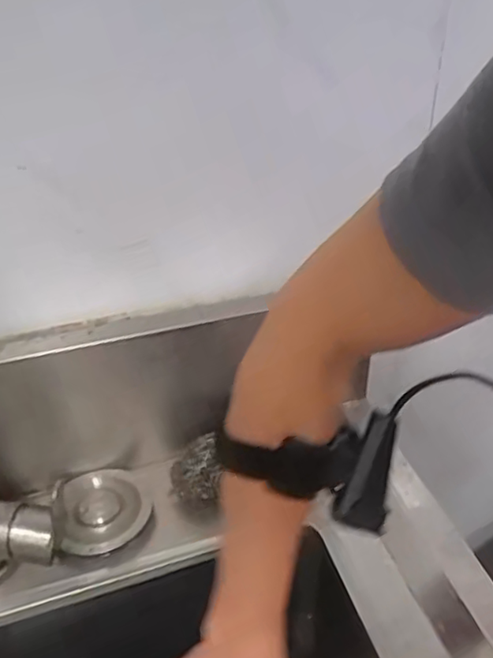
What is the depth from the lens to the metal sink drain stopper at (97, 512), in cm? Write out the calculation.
Opposite edges: (54, 512), (153, 512)
Actual size parallel to the image plane: about 8.4 cm
Size in pixels = 153 - 54 = 99 px
Focal length: about 620 px
Distance from the camera = focal length * actual size / size in pixels = 620 * 8.4 / 99 = 52.6 cm
